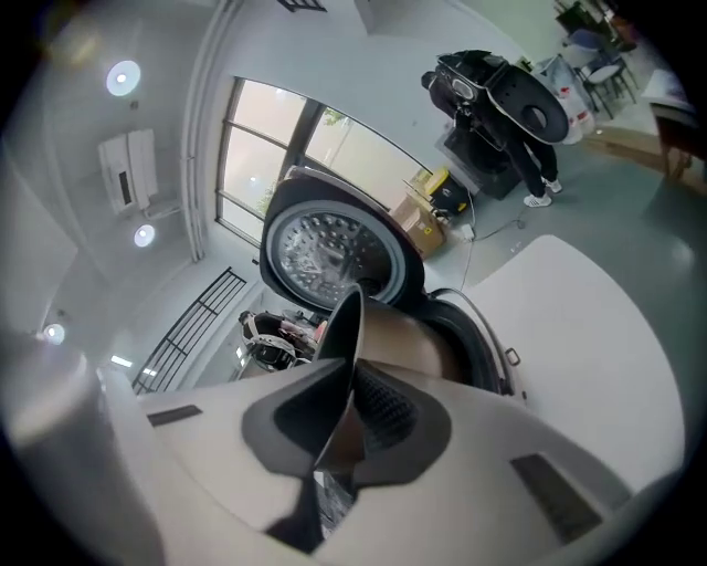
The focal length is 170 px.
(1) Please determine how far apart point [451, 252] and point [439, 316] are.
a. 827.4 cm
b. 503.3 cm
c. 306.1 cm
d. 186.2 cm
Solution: d
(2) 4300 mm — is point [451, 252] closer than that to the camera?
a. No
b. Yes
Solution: b
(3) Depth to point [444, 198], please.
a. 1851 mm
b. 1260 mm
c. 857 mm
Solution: a
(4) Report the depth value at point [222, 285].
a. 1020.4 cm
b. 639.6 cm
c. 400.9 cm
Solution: c
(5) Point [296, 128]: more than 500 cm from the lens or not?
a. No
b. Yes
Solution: a
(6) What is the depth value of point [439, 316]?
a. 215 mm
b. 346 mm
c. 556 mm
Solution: a
